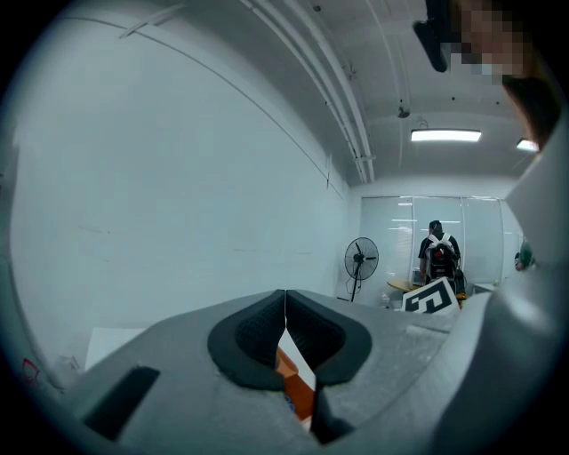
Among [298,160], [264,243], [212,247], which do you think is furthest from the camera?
[298,160]

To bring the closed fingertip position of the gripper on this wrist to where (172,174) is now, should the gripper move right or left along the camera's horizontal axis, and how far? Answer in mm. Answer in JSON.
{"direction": "left", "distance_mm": 526}

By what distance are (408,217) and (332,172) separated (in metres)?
1.751

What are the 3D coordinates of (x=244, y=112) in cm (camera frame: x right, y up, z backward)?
(-28.3, 78.7, -74.7)

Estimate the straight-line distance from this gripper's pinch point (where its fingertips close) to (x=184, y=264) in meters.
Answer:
0.680

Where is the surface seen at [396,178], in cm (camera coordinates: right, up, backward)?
(234.2, 100.2, -226.9)

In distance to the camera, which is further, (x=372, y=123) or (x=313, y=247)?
(x=372, y=123)

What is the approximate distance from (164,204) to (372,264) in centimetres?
283.1

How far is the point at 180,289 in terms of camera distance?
0.530 meters

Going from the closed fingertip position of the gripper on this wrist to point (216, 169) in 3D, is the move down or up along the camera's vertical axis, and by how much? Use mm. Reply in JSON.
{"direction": "up", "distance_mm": 366}

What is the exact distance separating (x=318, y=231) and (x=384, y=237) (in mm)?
1661

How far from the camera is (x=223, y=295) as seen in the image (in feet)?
2.334

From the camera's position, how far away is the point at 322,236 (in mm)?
1728

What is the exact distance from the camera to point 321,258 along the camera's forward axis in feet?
5.736

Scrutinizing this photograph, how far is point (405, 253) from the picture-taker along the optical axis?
1.987m

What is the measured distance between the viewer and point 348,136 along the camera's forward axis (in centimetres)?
155.3

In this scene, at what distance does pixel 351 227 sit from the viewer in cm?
266.0

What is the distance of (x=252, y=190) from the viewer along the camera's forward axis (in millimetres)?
871

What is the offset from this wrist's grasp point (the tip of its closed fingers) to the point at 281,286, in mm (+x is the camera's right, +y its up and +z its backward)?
(-39, -483, -1005)

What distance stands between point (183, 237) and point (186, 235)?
18 millimetres

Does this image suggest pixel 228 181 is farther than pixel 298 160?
No

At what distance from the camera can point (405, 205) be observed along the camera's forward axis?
211.0 centimetres

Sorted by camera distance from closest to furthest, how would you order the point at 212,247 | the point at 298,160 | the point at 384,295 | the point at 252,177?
1. the point at 212,247
2. the point at 252,177
3. the point at 298,160
4. the point at 384,295

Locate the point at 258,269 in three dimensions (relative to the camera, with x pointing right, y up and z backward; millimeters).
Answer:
(-190, -316, -920)

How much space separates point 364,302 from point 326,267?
1.346 m

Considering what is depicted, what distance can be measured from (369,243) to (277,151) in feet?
7.312

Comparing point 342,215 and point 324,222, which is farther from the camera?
point 342,215
